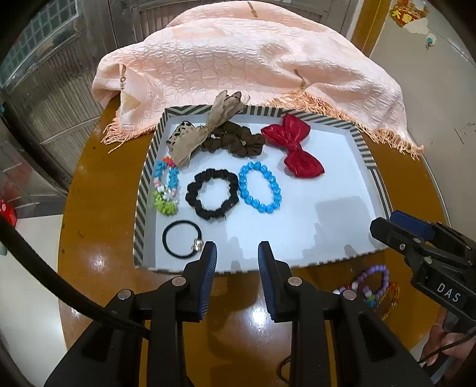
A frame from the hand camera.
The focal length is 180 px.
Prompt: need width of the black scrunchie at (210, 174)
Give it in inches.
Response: 2.5

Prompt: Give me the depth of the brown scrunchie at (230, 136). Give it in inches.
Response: 8.9

